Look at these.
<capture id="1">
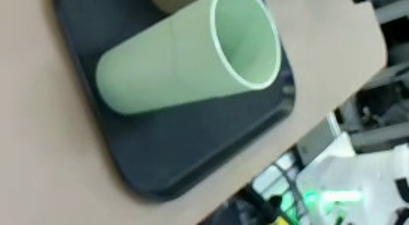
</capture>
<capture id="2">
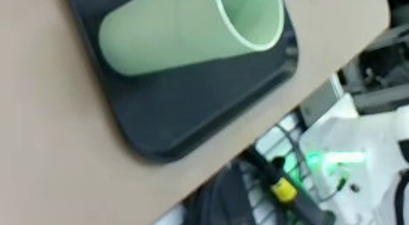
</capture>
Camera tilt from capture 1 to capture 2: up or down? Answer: down
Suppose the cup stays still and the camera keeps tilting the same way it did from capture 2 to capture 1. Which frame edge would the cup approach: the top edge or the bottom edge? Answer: the bottom edge
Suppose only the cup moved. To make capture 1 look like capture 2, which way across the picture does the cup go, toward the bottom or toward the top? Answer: toward the top
